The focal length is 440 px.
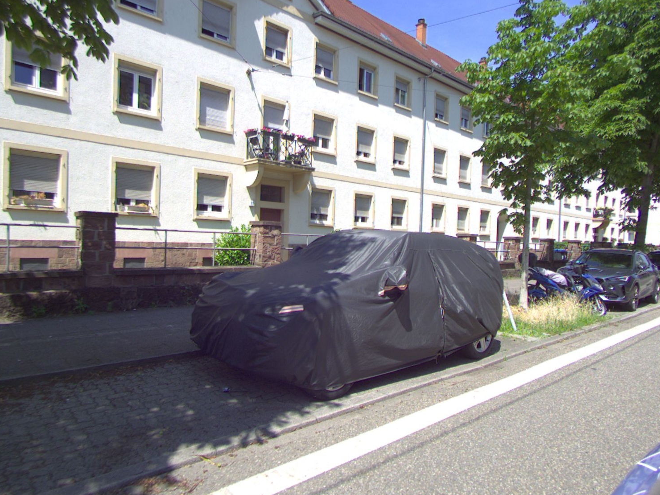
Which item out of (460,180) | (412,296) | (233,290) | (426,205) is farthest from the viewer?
(460,180)

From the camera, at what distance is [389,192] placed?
22.2m

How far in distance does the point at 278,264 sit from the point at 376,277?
135 cm

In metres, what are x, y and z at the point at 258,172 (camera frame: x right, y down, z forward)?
(-2.60, -2.59, 15.80)

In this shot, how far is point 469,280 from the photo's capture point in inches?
235

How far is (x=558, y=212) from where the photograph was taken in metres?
37.6

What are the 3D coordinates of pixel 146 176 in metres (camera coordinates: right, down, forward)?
(-5.88, -2.19, 13.78)

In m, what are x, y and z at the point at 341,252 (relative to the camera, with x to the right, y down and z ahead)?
(0.13, 0.06, 5.25)

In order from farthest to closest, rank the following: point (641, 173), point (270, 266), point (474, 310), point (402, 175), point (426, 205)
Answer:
point (426, 205) > point (402, 175) > point (641, 173) > point (474, 310) > point (270, 266)

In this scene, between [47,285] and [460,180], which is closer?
[47,285]

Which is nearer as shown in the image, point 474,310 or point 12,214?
point 474,310

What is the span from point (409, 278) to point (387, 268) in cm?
25

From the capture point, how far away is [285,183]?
17.5 meters

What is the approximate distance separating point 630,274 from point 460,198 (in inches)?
614

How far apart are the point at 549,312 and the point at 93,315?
819 cm

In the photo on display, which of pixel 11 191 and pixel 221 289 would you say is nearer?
pixel 221 289

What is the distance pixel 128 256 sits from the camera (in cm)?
1327

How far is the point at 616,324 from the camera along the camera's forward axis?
9.60 metres

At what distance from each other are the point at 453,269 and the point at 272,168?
40.4 ft

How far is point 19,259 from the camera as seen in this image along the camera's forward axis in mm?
11319

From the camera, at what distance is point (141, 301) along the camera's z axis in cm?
764

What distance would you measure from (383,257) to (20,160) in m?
11.3

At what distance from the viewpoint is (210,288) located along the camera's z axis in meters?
4.70
